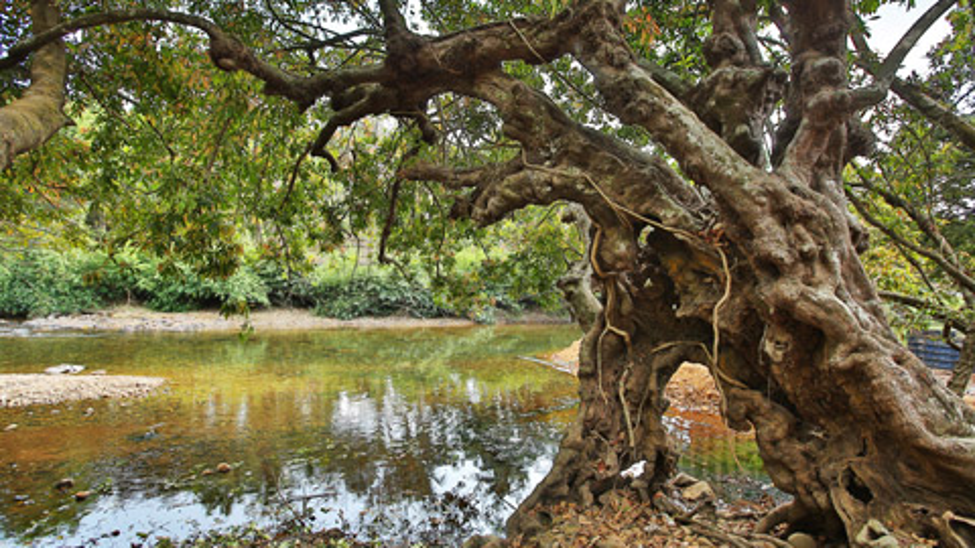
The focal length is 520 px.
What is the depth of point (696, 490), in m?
5.15
